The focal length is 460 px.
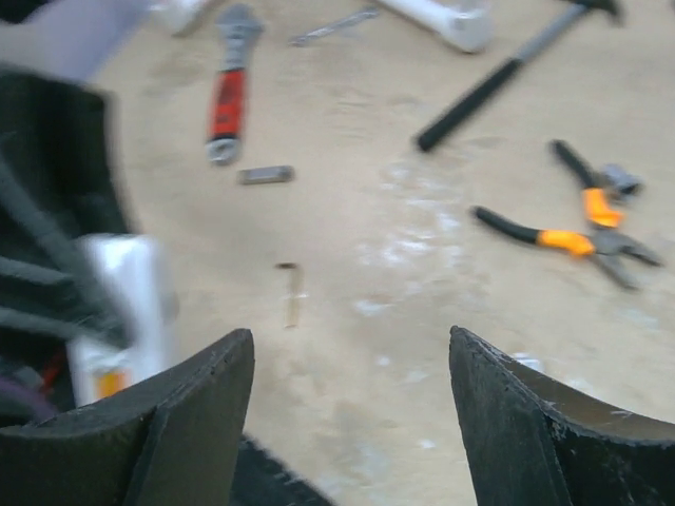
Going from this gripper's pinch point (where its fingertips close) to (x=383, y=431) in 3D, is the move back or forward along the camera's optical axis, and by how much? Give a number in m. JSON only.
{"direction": "forward", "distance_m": 0.196}

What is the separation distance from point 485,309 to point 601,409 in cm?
28.7

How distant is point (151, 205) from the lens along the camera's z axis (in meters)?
0.516

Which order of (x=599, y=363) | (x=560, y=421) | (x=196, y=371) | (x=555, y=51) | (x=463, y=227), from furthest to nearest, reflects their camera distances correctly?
(x=555, y=51), (x=463, y=227), (x=599, y=363), (x=196, y=371), (x=560, y=421)

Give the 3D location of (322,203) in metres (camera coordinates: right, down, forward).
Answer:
(-0.014, -0.047, 0.446)

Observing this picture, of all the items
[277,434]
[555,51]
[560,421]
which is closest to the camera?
[560,421]

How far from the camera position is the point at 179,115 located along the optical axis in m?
0.562

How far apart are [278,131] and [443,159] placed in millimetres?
186

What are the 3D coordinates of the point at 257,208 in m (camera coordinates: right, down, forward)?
(-0.080, -0.045, 0.468)

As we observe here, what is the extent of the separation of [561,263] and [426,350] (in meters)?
0.127

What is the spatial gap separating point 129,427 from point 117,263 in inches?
5.75

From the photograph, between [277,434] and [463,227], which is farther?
[463,227]

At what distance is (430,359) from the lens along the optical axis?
0.354 metres

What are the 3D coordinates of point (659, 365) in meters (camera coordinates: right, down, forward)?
(0.223, 0.078, 0.304)

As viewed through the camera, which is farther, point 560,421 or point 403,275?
point 403,275

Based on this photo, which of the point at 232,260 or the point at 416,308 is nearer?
the point at 416,308

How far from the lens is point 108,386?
213mm

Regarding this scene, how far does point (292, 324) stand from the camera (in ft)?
1.323

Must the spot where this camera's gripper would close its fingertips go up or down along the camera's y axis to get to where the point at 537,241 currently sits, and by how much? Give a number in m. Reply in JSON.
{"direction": "up", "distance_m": 0.037}

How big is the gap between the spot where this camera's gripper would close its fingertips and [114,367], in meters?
0.123

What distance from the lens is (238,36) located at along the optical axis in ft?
1.885

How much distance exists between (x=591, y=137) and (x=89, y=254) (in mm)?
391

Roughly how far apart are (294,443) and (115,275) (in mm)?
223

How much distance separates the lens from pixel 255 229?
45.8 cm

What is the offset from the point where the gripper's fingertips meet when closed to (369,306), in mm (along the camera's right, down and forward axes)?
(23, 17, 241)

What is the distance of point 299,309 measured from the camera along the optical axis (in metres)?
0.407

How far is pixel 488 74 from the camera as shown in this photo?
0.449 m
